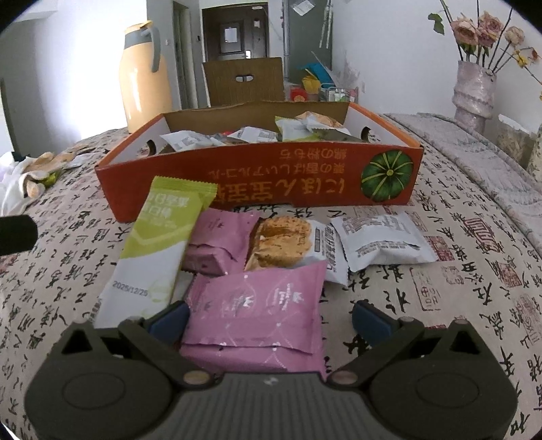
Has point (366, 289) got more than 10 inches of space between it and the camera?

No

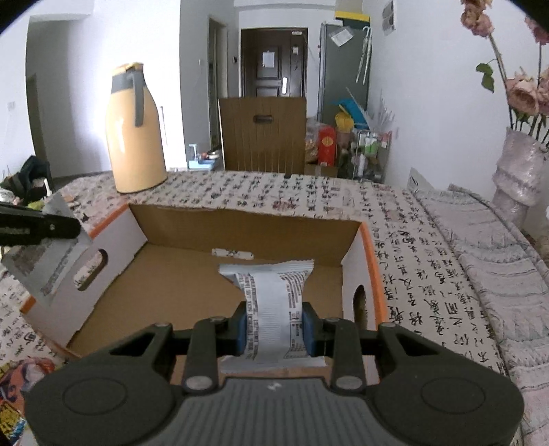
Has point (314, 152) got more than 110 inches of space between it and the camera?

No

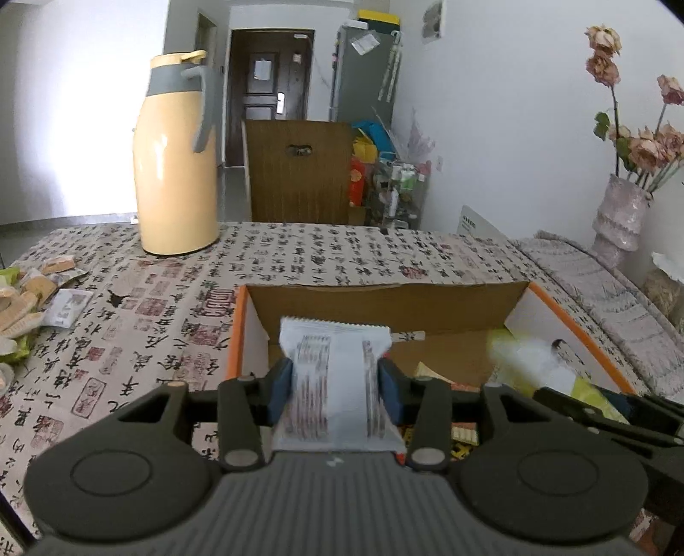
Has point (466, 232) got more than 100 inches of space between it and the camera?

No

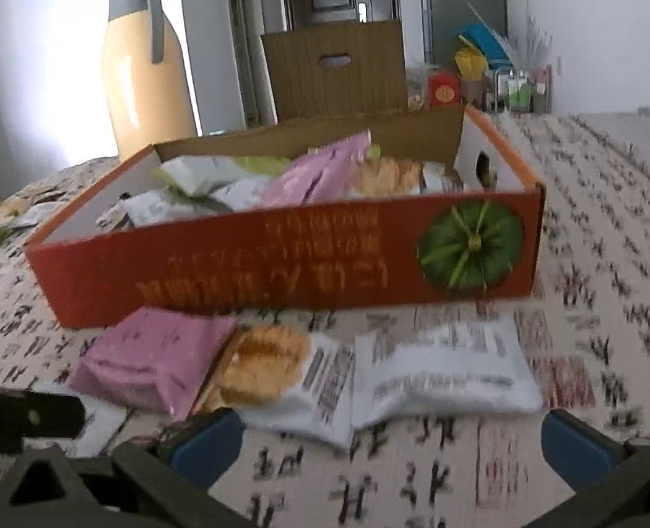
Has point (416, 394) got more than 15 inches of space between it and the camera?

No

